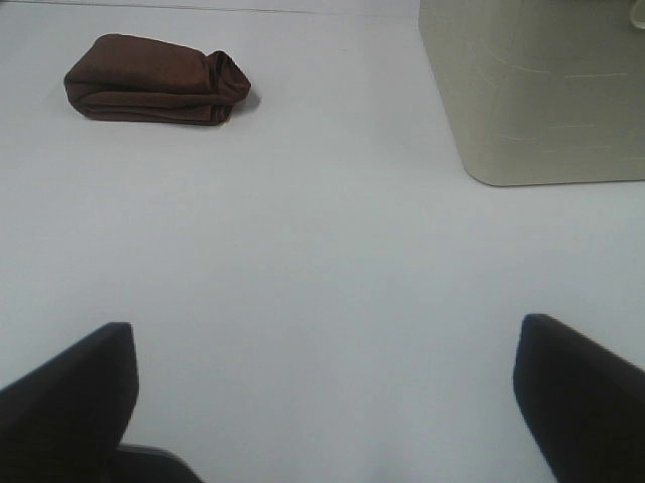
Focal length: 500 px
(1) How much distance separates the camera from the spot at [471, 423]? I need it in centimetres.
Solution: 35.3
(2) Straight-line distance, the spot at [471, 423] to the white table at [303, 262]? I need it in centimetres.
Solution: 18.0
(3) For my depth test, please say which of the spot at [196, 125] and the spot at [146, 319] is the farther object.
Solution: spot at [196, 125]
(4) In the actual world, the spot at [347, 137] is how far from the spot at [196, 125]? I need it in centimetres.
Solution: 16.5
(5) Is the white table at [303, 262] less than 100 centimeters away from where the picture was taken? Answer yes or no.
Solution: Yes.
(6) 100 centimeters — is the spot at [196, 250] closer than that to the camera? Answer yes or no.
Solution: Yes.
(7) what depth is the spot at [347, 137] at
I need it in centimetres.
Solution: 53.8
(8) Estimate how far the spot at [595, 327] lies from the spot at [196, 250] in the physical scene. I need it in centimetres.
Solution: 33.4
